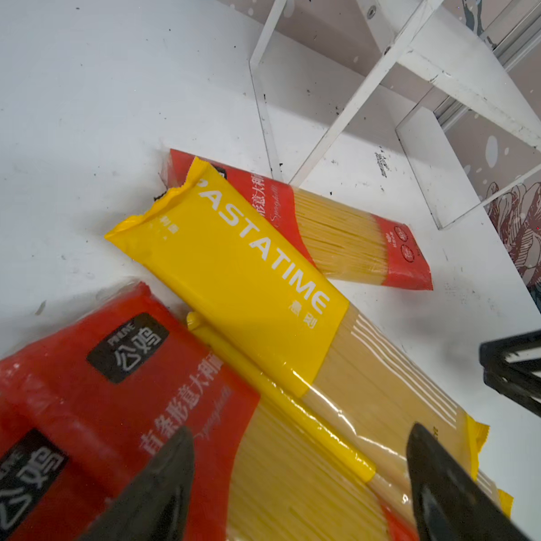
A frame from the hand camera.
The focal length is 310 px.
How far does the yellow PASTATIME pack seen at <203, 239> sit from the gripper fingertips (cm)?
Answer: 13.3 cm
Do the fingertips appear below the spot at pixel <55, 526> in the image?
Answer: No
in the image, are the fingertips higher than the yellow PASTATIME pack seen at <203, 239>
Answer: No
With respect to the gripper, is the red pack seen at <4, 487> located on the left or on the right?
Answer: Left
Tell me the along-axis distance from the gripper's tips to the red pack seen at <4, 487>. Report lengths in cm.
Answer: 0.9 cm
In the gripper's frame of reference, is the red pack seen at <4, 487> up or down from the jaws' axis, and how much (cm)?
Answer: Down 3.8 cm
